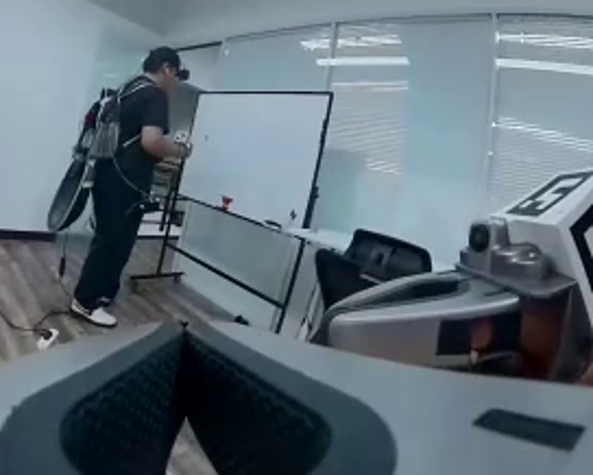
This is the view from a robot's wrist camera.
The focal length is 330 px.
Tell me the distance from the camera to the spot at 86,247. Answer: 275 cm.
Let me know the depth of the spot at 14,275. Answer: 179 cm.
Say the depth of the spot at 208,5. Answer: 268 cm.
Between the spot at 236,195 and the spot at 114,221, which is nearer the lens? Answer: The spot at 114,221.
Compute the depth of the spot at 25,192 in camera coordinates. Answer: 223 cm.
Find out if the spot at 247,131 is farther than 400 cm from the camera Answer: No.
